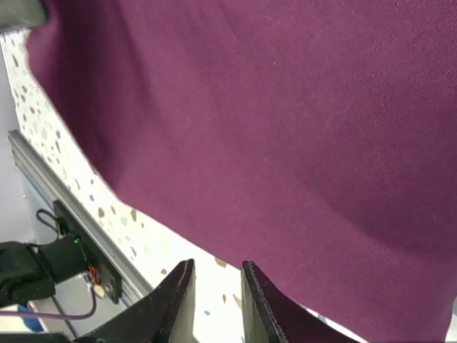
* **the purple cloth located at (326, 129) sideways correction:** 43 mm to the right
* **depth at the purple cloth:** 155 mm
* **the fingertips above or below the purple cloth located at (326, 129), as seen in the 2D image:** below
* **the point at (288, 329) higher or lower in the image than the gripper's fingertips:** lower
